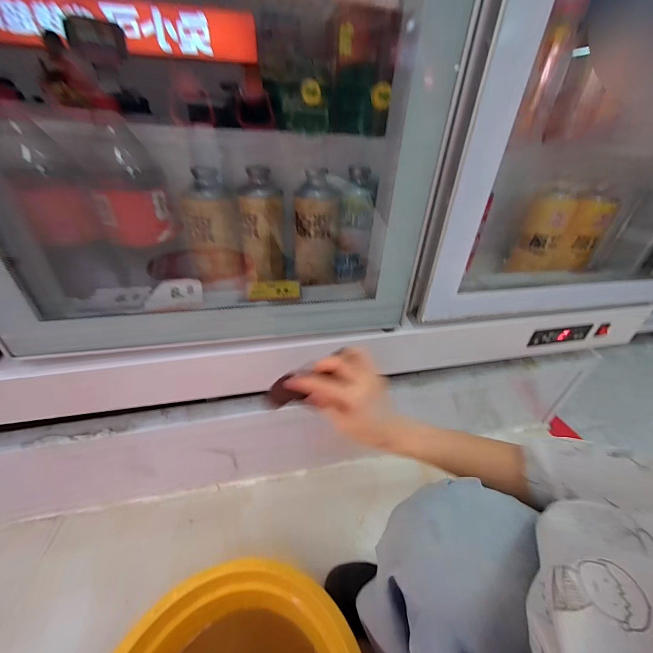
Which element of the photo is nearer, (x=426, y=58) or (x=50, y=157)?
(x=426, y=58)

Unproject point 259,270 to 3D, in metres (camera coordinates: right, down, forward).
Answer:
(-0.121, -0.101, 0.533)

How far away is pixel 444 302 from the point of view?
46.6 cm

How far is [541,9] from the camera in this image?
0.286m

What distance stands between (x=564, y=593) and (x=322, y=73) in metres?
0.769

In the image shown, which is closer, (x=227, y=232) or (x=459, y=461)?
(x=459, y=461)

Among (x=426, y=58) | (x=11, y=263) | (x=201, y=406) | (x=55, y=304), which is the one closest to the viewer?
(x=426, y=58)

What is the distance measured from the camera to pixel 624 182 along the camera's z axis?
1.943 feet

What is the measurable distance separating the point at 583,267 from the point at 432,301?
436 millimetres

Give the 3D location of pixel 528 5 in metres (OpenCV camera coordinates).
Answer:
(0.192, -0.305, 0.282)

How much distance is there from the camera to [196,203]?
442mm

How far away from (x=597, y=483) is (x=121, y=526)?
722 millimetres

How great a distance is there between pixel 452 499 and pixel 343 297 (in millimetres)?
374

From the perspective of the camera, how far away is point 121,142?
0.408 metres

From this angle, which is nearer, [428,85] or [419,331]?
[428,85]

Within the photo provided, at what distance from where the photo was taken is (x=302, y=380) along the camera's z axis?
1.134ft

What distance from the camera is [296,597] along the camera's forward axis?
0.427 m

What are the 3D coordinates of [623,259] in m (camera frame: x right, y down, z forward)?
(0.597, -0.135, 0.597)

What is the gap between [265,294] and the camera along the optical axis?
1.545 feet

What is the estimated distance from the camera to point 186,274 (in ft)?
1.692

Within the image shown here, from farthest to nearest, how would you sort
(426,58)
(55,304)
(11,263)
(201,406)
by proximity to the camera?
(201,406)
(55,304)
(11,263)
(426,58)

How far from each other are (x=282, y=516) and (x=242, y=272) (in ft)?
1.586

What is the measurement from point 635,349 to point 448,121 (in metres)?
1.334
